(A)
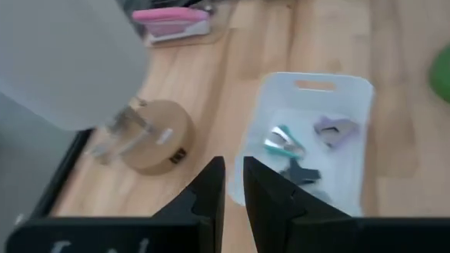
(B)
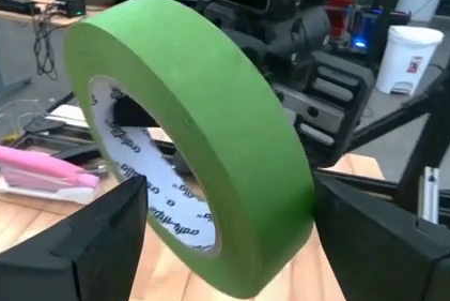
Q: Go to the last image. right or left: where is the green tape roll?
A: left
